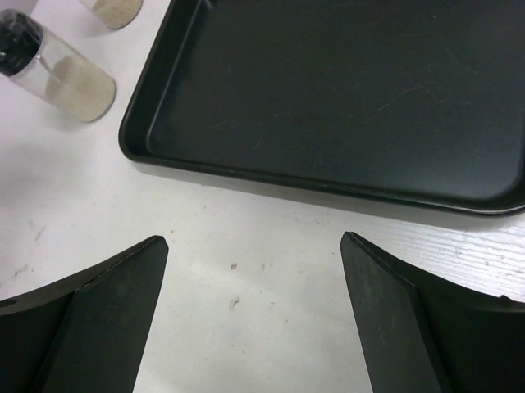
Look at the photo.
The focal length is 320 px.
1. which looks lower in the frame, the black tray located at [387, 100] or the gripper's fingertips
The gripper's fingertips
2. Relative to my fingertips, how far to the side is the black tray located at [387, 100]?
Right by 98 mm
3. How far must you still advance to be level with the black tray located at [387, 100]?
129 mm
